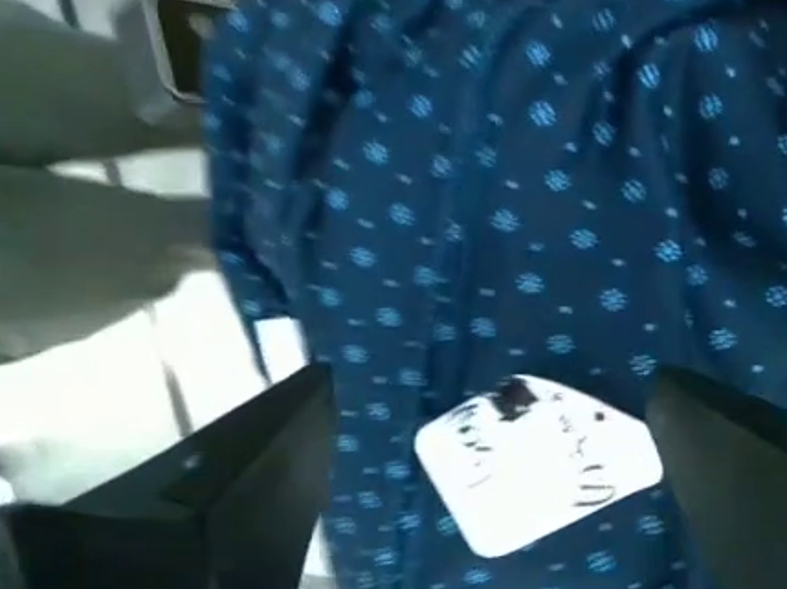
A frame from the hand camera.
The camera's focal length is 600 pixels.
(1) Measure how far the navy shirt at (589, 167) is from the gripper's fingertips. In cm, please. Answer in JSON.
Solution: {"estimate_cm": 5.4}
